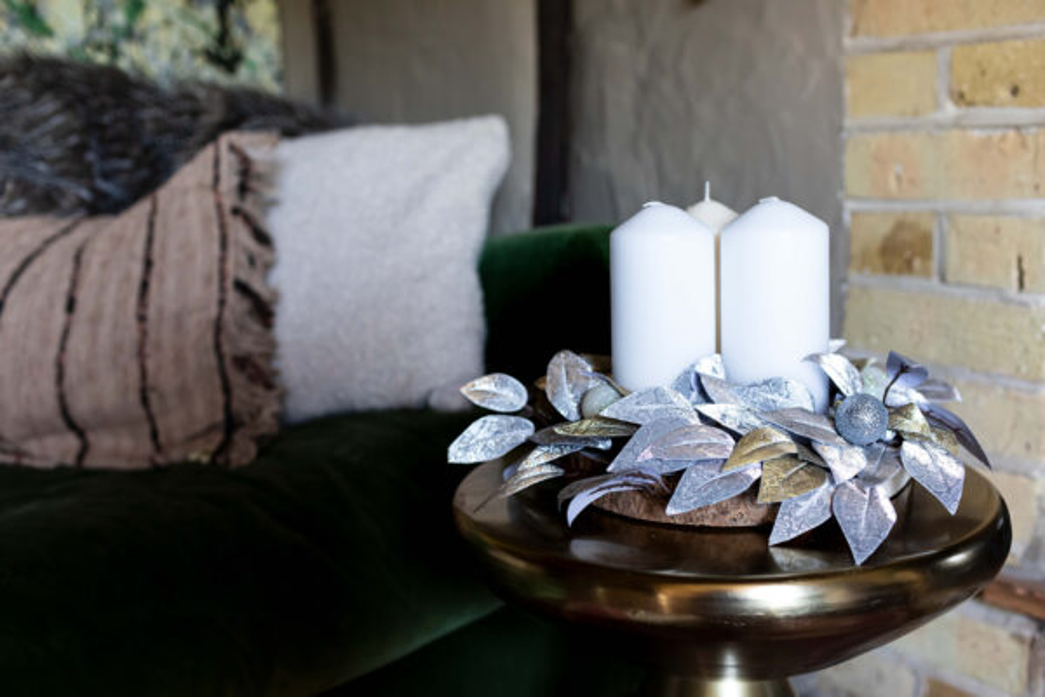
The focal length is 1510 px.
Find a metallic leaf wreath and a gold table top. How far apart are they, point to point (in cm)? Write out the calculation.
Metallic leaf wreath: at (737, 441), depth ≈ 98.3 cm
Gold table top: at (730, 577), depth ≈ 90.4 cm
Gap in the image plane ≈ 7.8 cm
Depth gap = 98.3 − 90.4 = 7.9 cm
Straight-line distance = √(gap in the image plane² + depth gap²) = √(7.8² + 7.9²) = 11.1 cm
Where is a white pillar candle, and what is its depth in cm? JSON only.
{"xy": [775, 295], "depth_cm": 103.1}
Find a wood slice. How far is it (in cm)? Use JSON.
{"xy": [694, 518], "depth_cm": 97.7}
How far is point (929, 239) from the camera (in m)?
1.44
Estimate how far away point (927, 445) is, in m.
0.99
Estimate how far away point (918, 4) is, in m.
1.41
